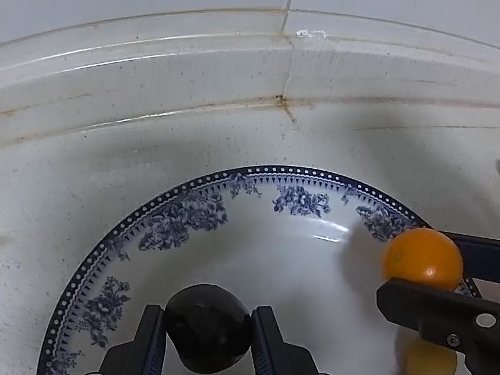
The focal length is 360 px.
Prompt: After rotating the image a quarter turn to the left, would the orange at pixel (x=422, y=259) sit below or above the dark round fruit at pixel (x=208, y=336)?
Response: above

Prompt: In Hebrew reading order, which of the orange at pixel (x=422, y=259) or the dark round fruit at pixel (x=208, y=336) would be read last?
Response: the dark round fruit

